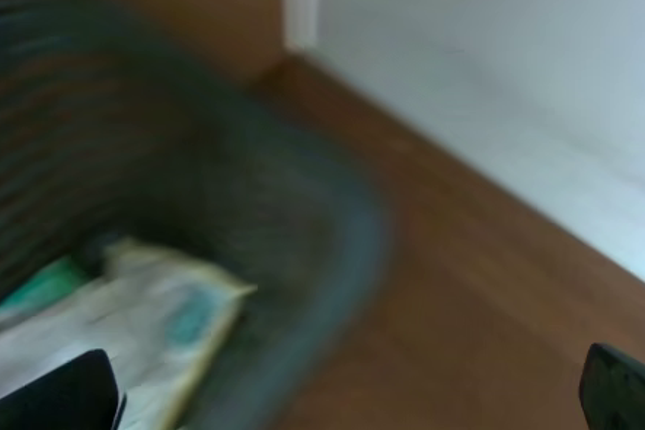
> What's the straight-line gap from fingertip to the grey slatted basket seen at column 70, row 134? Answer in a sentence.
The grey slatted basket lies roughly 388mm from the fingertips.
